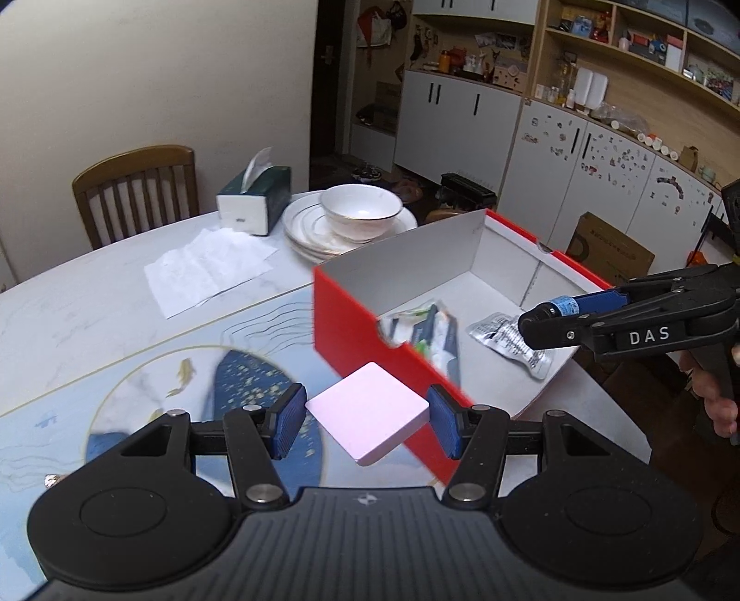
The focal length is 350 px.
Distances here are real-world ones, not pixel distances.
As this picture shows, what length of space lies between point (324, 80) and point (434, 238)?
9.629 ft

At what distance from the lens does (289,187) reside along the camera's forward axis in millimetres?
617

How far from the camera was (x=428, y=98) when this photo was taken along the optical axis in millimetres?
2084

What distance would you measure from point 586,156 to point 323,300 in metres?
1.808

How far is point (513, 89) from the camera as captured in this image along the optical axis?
5.505ft

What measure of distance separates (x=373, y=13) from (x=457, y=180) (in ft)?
5.762

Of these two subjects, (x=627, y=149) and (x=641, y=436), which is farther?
(x=627, y=149)

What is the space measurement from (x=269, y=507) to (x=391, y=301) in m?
0.374

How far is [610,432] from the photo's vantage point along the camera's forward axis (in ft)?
1.027

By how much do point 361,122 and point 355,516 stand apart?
3.166 m

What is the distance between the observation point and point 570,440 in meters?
0.082

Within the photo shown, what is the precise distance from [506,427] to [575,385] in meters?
0.357

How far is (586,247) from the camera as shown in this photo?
1.491 meters

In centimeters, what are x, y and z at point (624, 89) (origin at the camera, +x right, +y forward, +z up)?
(144.5, 123.2, 122.5)

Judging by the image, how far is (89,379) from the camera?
30.0 cm

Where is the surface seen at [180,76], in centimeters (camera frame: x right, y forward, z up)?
(-60.9, 82.5, 76.3)

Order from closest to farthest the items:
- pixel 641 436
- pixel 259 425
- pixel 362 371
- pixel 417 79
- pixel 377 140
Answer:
1. pixel 259 425
2. pixel 362 371
3. pixel 641 436
4. pixel 417 79
5. pixel 377 140

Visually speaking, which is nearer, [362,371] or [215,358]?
[362,371]

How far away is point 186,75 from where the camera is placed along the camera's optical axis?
834 millimetres

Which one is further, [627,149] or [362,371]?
[627,149]

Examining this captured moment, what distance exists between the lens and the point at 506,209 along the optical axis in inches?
77.45

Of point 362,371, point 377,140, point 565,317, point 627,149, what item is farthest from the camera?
point 377,140

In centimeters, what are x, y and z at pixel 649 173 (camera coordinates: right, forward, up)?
(137.8, 116.7, 66.0)
